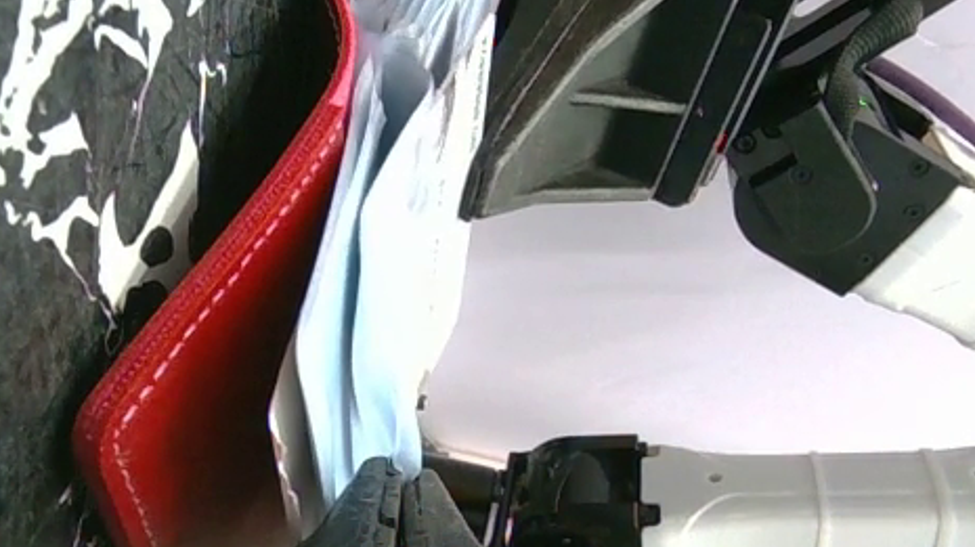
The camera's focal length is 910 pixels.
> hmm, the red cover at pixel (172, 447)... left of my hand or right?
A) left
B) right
A)
